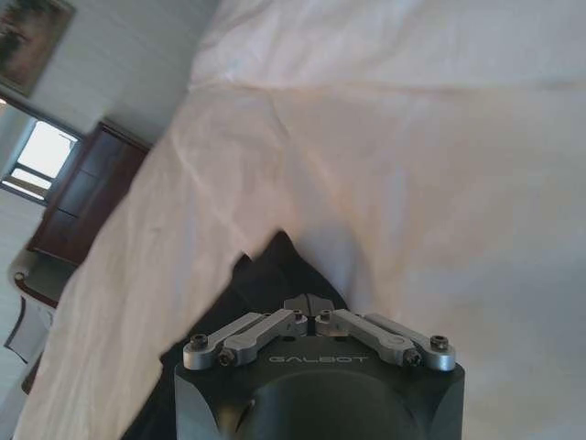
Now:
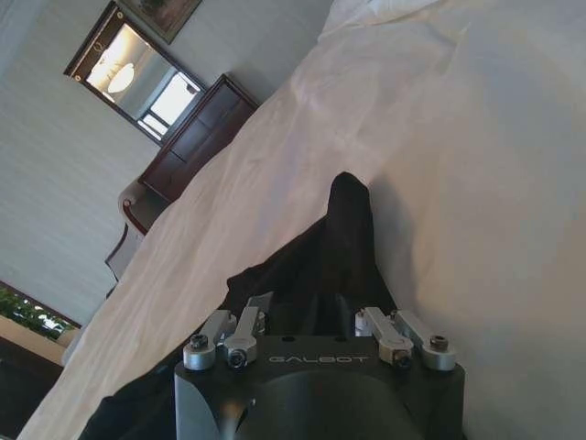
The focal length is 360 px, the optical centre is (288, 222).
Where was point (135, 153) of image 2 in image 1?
[12, 218]
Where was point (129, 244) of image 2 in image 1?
[31, 319]
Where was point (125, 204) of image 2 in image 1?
[18, 278]
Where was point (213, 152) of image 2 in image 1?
[107, 201]
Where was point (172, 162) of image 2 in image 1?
[63, 220]
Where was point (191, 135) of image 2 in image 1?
[78, 188]
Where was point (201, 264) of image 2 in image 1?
[131, 341]
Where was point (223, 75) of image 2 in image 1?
[100, 122]
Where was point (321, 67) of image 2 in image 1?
[196, 134]
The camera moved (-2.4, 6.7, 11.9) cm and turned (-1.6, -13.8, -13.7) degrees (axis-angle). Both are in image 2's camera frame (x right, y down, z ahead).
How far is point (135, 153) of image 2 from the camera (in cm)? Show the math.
Same point in image 1: (12, 218)
Lens distortion: small
With the camera's turn undone = (12, 218) rotated by (1.6, 13.8, 13.7) degrees = (137, 162)
Parallax in y = 162 - 153 = 9 px, too small to triangulate
Estimated depth ≈ 332.0 cm
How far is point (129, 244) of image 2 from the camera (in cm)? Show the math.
Same point in image 1: (31, 319)
Lens distortion: small
With the camera's turn undone = (31, 319) rotated by (1.6, 13.8, 13.7) degrees = (133, 251)
Parallax in y = 251 - 244 = 7 px, too small to triangulate
Estimated depth ≈ 356.9 cm
